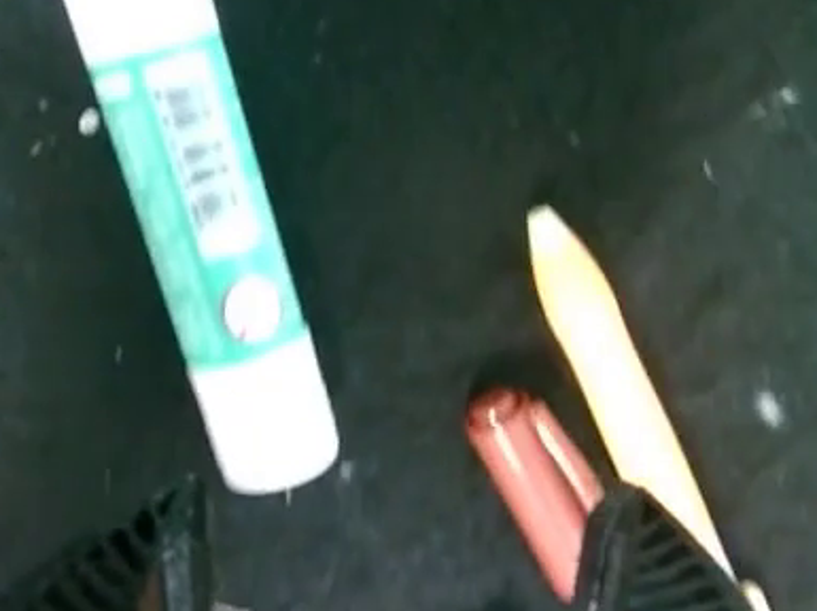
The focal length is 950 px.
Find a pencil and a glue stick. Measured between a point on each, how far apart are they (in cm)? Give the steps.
Pencil: pixel (618, 368), depth ≈ 16.4 cm
Glue stick: pixel (198, 211), depth ≈ 14.6 cm
Difference across the image ≈ 7.4 cm
Depth difference = 16.4 - 14.6 = 1.8 cm
Total distance = √(difference across the image² + depth difference²) = √(7.4² + 1.8²) = 7.6 cm
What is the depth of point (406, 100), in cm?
15.7
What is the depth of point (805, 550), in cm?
18.9
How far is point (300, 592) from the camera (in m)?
0.184
